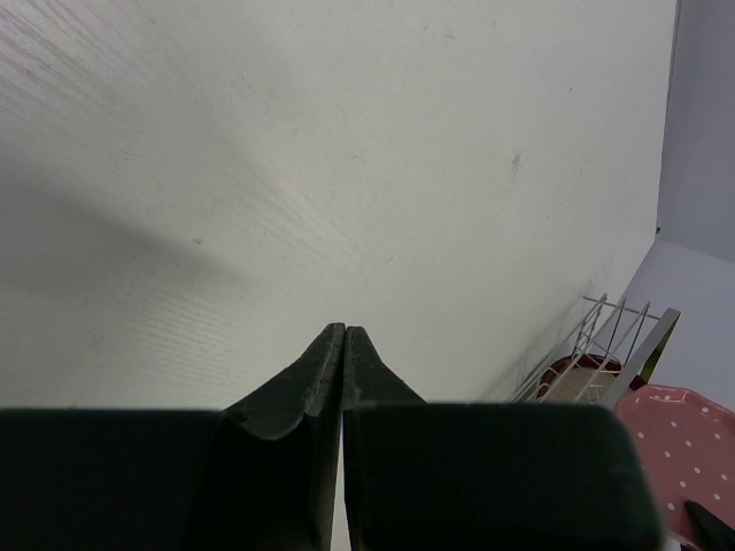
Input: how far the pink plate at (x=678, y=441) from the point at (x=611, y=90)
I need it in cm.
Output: 40.0 cm.
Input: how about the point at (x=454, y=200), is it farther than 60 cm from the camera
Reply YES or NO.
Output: NO.
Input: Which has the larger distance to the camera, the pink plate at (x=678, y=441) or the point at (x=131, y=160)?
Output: The pink plate at (x=678, y=441).
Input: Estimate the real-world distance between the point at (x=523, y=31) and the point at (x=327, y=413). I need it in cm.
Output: 28.4 cm.
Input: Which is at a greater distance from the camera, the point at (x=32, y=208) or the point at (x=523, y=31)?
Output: The point at (x=523, y=31).
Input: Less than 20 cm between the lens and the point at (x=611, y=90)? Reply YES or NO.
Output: NO.
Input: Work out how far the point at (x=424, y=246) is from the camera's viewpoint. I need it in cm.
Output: 29.6 cm.
